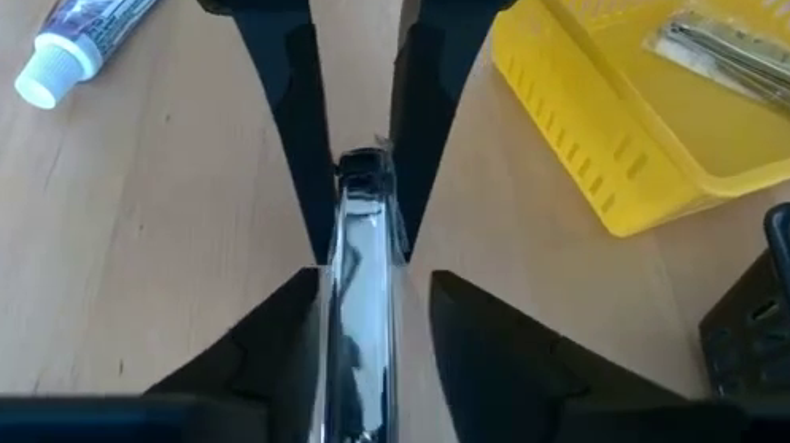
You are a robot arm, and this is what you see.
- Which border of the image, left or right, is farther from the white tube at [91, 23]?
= right
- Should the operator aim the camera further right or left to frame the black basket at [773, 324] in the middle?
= right
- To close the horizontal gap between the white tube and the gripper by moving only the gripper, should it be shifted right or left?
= left
